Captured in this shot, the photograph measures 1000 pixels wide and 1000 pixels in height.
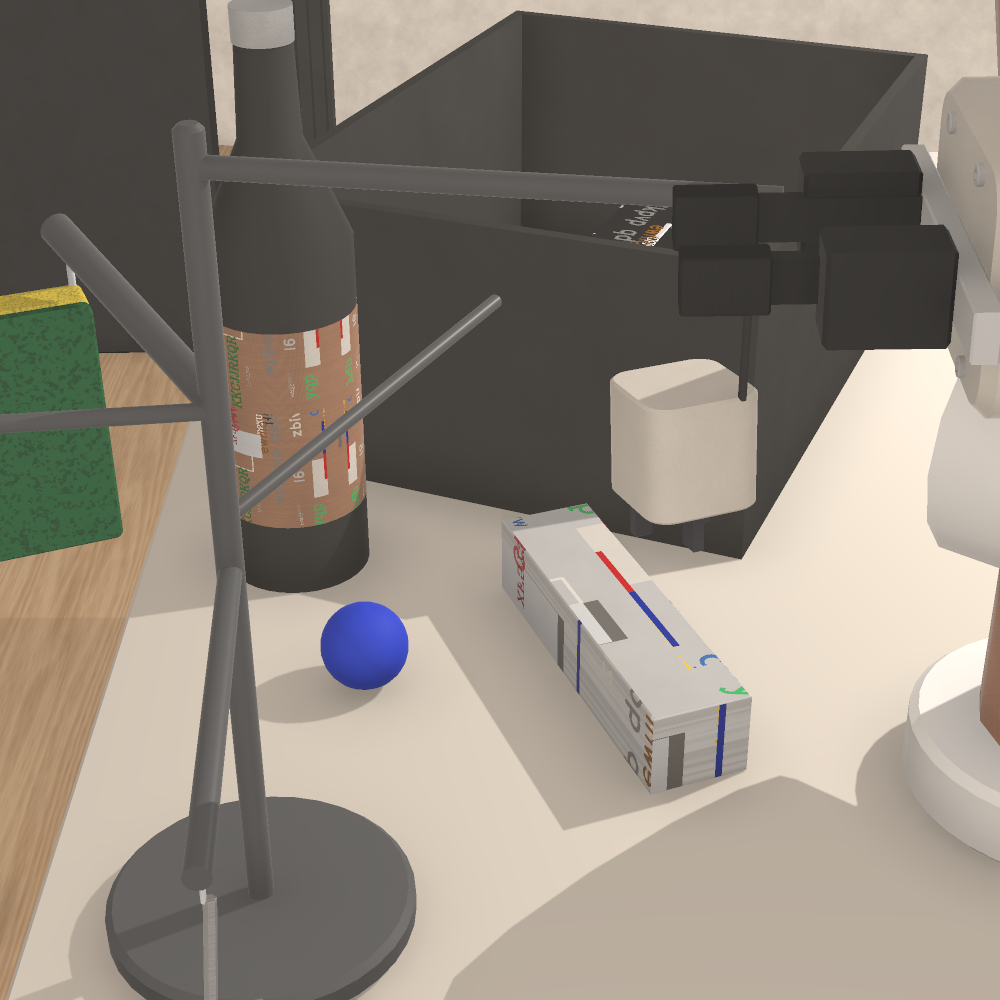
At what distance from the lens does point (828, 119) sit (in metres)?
1.255

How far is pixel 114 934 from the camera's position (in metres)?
0.716

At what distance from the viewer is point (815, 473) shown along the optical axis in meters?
1.064

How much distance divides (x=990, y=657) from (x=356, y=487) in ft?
1.119

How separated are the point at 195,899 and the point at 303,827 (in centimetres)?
5.9

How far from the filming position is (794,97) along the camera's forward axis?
125.8 centimetres

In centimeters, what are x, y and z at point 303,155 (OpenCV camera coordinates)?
(-9.4, -16.5, 86.6)

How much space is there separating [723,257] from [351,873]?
0.433 metres

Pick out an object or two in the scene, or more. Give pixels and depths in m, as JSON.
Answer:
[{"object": "ball", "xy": [364, 645], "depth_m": 0.854}, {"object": "bottle", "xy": [288, 328], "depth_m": 0.880}]

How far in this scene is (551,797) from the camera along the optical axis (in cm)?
80.9

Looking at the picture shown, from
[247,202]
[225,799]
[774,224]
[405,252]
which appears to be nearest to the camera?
[774,224]

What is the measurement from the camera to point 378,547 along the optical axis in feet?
3.265

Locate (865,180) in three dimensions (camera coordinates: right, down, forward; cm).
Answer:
(8.3, -7.3, 41.1)

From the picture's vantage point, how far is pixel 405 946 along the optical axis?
724 mm

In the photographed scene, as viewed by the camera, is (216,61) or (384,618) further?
(216,61)

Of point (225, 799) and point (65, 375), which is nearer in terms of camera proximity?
point (65, 375)

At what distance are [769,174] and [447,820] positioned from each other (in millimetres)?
657

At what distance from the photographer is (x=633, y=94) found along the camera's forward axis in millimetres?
1304
